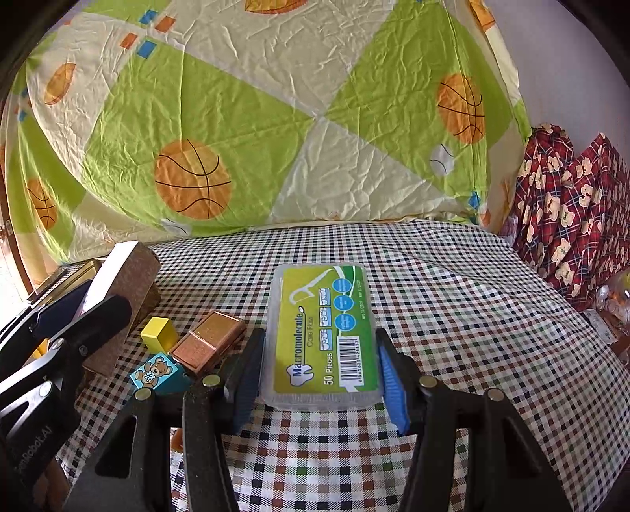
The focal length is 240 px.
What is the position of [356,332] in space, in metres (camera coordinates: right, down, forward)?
(0.017, 0.028, 0.105)

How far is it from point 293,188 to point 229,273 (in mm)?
188

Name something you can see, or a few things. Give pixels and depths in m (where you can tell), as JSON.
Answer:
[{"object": "yellow cube", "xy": [157, 333], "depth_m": 0.187}, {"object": "brown comb", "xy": [208, 340], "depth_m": 0.196}, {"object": "blue bear block", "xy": [157, 373], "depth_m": 0.144}, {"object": "green label", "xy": [321, 334], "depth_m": 0.105}, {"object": "red plaid cloth", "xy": [570, 212]}]

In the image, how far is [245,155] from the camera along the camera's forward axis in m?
0.37

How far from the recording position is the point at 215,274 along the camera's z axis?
336 mm

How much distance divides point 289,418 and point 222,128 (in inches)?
16.70

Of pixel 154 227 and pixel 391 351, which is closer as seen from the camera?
pixel 391 351

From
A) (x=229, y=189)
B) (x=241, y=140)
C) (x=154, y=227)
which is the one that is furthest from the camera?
(x=154, y=227)

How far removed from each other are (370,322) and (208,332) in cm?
16.2

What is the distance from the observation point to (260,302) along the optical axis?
27.6cm

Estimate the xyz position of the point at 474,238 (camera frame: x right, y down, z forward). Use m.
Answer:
(0.292, -0.061, 0.380)

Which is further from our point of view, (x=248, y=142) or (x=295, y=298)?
(x=248, y=142)

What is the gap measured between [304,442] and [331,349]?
90mm

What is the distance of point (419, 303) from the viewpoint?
25.8 cm

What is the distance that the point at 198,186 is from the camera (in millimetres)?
383

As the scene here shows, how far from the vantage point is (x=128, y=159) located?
32.5cm

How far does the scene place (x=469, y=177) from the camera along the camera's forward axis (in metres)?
0.42

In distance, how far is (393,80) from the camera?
0.33 meters
